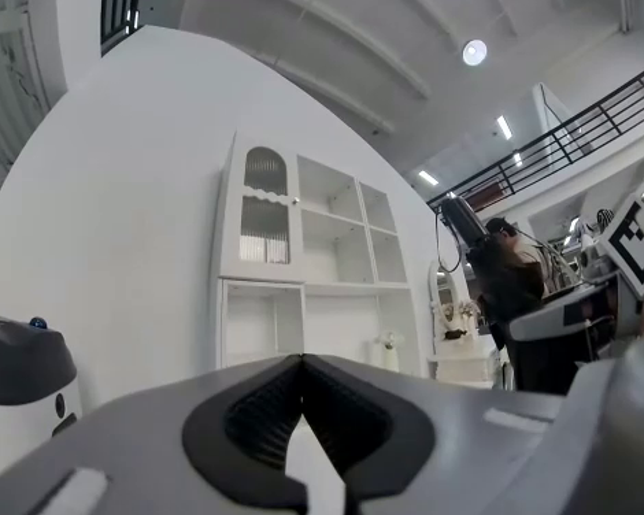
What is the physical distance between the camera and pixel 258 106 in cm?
129.8

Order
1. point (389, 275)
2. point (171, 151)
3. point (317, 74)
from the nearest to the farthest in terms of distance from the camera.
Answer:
1. point (171, 151)
2. point (389, 275)
3. point (317, 74)

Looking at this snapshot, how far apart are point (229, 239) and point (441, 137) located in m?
6.32

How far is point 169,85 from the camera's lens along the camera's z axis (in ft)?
2.94

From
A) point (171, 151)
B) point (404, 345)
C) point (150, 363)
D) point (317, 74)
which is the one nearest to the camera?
point (150, 363)

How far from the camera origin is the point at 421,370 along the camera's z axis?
3.252 ft

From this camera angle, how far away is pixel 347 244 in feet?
3.77

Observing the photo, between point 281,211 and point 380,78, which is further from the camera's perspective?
point 380,78

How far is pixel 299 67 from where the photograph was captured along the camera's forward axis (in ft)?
12.08

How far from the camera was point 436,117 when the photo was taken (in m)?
4.61

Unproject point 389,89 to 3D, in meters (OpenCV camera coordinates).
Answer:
(1.797, -4.232, 4.307)

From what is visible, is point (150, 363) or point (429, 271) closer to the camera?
point (150, 363)

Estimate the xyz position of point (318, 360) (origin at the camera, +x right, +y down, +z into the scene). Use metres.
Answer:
(-0.001, 0.053, 0.099)

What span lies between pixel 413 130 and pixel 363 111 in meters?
1.55

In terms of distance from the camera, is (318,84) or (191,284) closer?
(191,284)

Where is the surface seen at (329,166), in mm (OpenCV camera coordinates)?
(46, -493, 1066)

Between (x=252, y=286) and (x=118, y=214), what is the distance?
658mm

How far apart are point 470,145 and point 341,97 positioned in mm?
3825

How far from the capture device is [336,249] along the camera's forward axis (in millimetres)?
1218

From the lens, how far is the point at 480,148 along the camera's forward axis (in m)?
4.66

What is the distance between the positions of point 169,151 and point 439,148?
6.17 m

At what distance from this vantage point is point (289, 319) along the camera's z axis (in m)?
0.77

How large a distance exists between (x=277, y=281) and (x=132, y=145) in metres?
0.99
